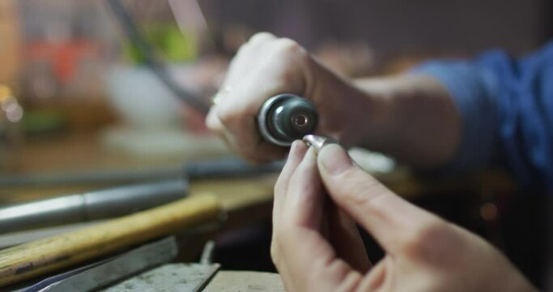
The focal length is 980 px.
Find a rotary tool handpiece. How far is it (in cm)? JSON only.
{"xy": [287, 119], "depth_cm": 48.9}
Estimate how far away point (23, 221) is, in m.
0.507
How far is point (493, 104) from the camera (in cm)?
73.3
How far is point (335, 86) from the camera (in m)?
0.569
